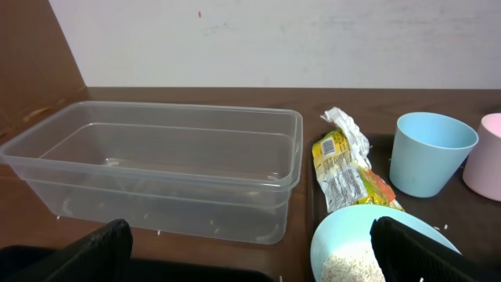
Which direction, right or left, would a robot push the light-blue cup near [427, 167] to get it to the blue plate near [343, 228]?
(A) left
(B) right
A

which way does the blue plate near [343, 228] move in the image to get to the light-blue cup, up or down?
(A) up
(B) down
A

